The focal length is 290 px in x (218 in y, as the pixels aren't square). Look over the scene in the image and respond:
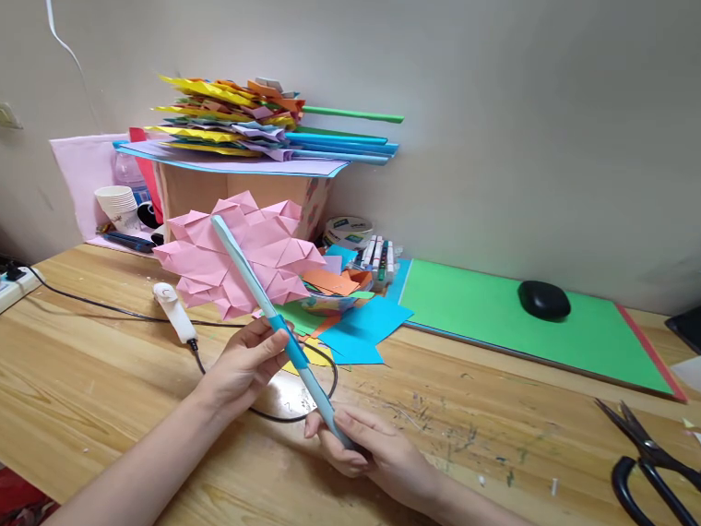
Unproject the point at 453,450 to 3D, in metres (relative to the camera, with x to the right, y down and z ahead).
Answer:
(0.097, 0.247, 0.319)

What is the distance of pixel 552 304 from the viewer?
1.792ft

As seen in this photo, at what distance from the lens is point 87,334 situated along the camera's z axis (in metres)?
0.303

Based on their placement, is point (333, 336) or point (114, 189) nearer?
point (333, 336)

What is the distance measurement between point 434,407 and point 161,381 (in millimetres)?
313

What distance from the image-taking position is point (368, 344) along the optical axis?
412mm

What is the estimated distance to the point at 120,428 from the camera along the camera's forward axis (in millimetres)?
229

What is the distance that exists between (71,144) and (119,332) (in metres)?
0.426

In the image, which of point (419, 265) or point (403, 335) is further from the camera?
point (419, 265)

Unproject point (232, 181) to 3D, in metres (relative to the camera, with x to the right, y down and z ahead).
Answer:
(-0.232, -0.220, 0.561)

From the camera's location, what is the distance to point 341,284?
1.337 feet

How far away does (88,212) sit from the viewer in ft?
1.527

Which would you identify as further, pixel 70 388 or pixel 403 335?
pixel 403 335

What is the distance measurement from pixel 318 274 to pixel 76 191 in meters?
0.492

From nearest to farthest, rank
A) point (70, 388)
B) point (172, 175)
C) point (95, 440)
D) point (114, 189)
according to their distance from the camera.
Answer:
point (95, 440) → point (70, 388) → point (172, 175) → point (114, 189)

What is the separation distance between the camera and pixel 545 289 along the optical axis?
562mm

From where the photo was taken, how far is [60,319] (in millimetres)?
312

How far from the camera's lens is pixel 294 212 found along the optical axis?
0.800 ft

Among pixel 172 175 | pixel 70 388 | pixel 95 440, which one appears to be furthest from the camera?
pixel 172 175

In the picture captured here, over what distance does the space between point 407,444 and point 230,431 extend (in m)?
0.165

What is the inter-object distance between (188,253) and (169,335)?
0.213 metres

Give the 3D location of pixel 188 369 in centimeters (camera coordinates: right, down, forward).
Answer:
(-19.0, 17.1, 30.2)

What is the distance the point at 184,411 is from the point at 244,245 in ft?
0.619
